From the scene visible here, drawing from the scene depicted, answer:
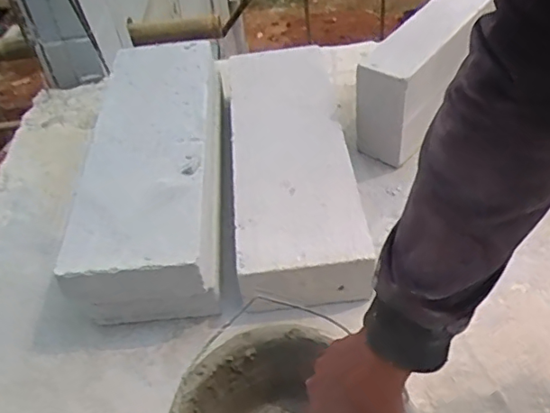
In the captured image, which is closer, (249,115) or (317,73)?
(249,115)

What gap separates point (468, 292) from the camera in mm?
375

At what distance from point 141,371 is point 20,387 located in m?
0.17

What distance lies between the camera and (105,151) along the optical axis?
90.9 cm

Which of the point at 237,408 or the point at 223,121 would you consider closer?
the point at 237,408

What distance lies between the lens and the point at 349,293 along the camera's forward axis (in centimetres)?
80.5

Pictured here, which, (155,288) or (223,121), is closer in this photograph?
(155,288)

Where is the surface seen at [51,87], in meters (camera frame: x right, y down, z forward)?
(-0.569, -0.304, 1.387)

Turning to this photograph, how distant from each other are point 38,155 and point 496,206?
1029 mm

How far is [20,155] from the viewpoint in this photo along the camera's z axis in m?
1.16

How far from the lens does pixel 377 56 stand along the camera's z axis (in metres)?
0.96

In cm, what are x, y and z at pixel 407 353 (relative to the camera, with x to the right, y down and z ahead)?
(9.6, 10.7, 39.4)

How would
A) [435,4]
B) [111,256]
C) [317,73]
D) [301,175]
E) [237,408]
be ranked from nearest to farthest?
[237,408] < [111,256] < [301,175] < [435,4] < [317,73]

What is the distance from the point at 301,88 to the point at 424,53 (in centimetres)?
34.4

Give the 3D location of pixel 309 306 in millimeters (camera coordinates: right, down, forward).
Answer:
(52, 149, 814)

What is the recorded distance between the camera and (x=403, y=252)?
382mm

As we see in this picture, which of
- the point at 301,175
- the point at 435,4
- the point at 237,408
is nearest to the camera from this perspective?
the point at 237,408

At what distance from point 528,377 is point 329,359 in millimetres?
393

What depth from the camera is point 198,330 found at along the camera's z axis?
81.8 cm

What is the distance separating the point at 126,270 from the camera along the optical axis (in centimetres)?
72.8

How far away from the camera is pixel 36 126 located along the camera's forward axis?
48.74 inches

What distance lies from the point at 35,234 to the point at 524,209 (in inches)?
34.40

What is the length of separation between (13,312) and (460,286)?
2.443 ft
